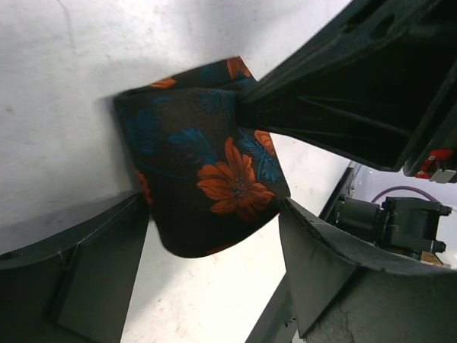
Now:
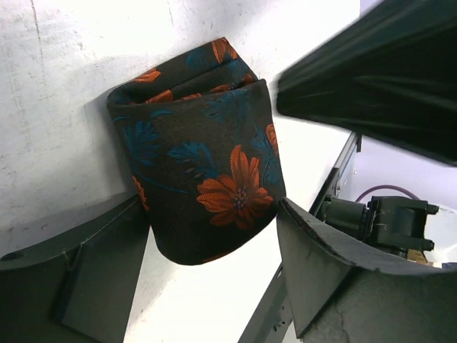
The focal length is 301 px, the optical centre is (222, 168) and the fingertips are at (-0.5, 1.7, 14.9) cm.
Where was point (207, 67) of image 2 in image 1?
[220, 81]
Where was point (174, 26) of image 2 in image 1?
[192, 35]
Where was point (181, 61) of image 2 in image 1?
[197, 73]
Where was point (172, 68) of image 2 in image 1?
[187, 78]
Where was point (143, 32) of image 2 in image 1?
[163, 41]
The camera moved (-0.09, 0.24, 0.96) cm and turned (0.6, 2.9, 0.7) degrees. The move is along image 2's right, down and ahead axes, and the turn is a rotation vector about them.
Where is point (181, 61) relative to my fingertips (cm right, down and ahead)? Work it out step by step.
In image 1: (197, 73)
Lens distortion: small, but the parallax is too slight for a reliable depth
Depth ≈ 15.2 cm
Right of the camera = (x − centre x) × depth ÷ focal length = (181 − 222) × 15.2 ÷ 301 = -2.1 cm
Down from the camera = (y − centre y) × depth ÷ focal length = (61 − 168) × 15.2 ÷ 301 = -5.4 cm
Offset = (right, down, depth) − fingertips = (-2.1, -5.4, 15.2) − (-0.5, 1.7, 14.9) = (-1.6, -7.1, 0.3) cm
Would closing now pinch that exact spot? no
